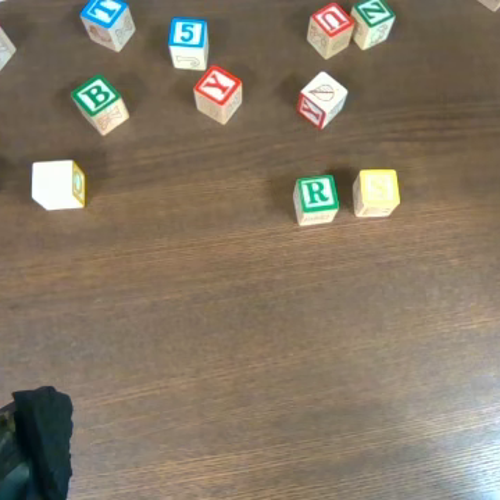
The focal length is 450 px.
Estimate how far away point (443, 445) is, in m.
0.346
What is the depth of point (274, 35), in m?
0.433
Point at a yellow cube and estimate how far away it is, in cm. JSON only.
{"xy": [378, 199], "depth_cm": 36.2}
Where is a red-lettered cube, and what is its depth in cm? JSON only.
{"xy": [331, 25], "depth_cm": 40.5}
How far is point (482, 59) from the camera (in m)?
0.448
